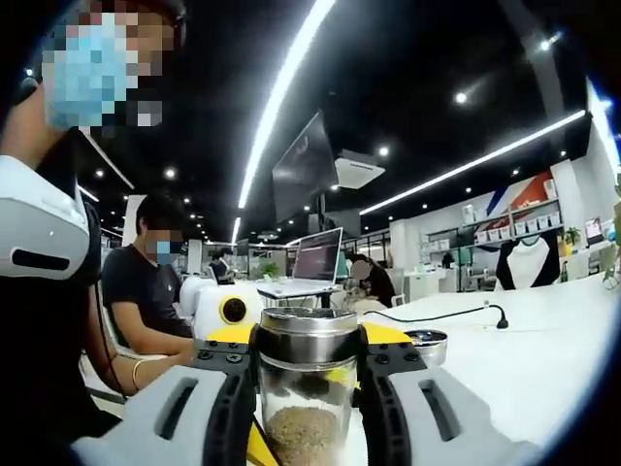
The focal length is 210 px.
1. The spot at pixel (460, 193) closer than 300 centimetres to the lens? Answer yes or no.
no
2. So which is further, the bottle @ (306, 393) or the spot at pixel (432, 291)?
the spot at pixel (432, 291)
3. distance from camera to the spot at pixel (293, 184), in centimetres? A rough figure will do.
about 100 centimetres
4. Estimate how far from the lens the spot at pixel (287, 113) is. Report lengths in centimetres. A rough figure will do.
about 245 centimetres
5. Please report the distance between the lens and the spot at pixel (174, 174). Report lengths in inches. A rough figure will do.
about 143 inches
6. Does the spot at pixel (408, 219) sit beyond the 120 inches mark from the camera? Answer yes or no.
yes
